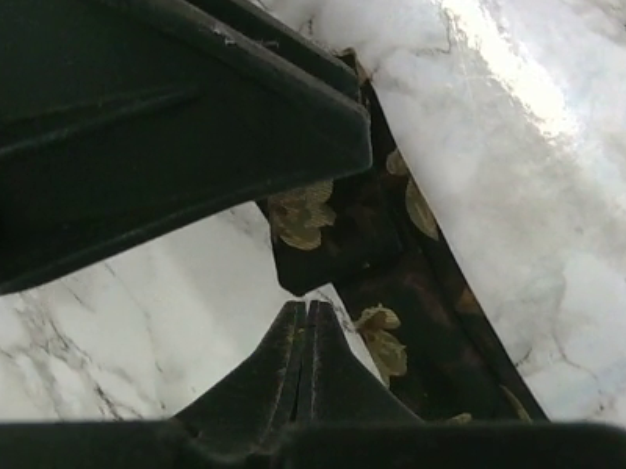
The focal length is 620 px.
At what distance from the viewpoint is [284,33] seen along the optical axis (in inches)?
4.99

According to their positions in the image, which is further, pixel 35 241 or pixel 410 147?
pixel 410 147

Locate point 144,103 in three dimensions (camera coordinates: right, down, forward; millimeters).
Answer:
(-28, -22, 103)

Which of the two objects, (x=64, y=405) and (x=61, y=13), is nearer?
(x=61, y=13)

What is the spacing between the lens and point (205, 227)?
22.5cm

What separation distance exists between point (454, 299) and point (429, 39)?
0.269ft

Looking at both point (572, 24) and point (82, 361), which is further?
point (82, 361)

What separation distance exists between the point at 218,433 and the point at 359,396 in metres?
0.023

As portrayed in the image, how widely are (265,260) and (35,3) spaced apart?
0.444ft

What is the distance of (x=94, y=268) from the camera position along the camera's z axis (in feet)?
0.799

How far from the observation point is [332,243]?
195 millimetres

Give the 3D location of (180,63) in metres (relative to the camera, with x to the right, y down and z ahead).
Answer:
(-0.022, -0.028, 0.101)

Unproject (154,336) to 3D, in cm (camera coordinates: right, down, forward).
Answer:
(-6.0, 3.9, 23.6)

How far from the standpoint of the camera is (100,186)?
0.366ft

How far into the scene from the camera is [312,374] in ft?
0.321

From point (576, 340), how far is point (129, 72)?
5.90 inches

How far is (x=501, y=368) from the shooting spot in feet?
0.621

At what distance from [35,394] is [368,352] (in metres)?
0.149

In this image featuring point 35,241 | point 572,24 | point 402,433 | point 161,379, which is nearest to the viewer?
point 402,433

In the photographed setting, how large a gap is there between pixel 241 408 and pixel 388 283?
117 mm

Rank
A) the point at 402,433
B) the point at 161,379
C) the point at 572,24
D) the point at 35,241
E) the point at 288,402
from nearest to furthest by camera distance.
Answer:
the point at 402,433 < the point at 288,402 < the point at 35,241 < the point at 572,24 < the point at 161,379

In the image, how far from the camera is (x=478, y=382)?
0.187 meters

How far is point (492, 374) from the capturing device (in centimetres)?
18.8
